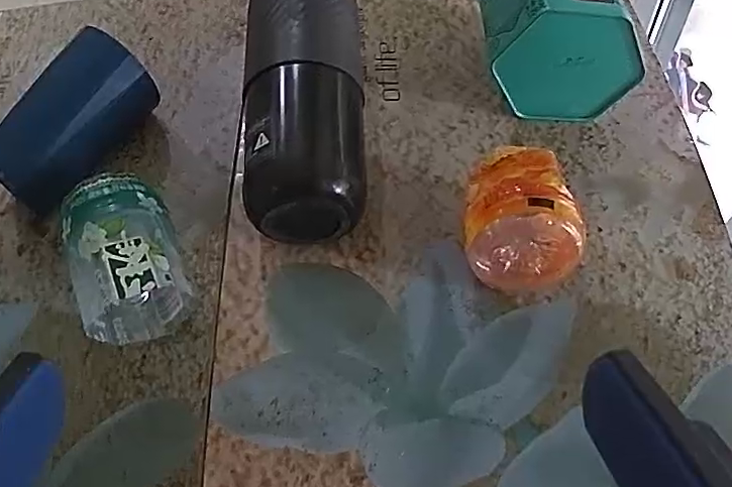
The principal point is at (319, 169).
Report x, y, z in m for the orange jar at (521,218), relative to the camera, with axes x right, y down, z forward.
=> (0.097, 0.020, 0.299)
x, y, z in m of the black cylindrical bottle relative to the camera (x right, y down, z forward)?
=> (-0.015, -0.076, 0.362)
